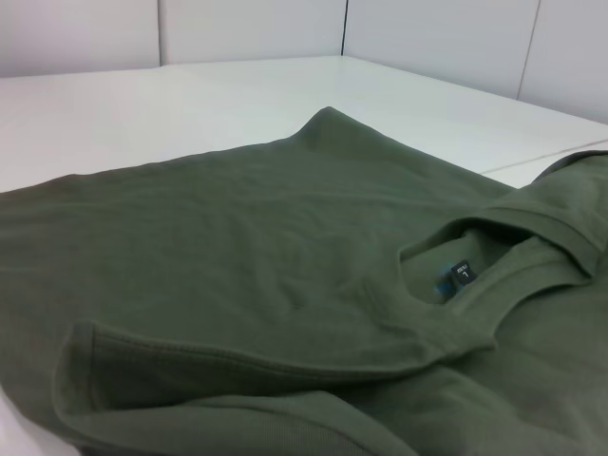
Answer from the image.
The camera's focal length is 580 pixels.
Tell which is farther away: the point at (36,147) or the point at (89,314).
=> The point at (36,147).
From where this photo was taken, how far away is the point at (28,353)?
=> 29.3 cm.
What distance is the point at (351,382) from the camera at?
=> 27.1 cm.
What distance is the point at (274,151) from the camera at?
=> 60.9 cm.
The point at (218,327) is how far from the camera?
=> 32.3 cm.
Tell me the distance from the viewpoint to the point at (96,303).
=> 33.6 cm.
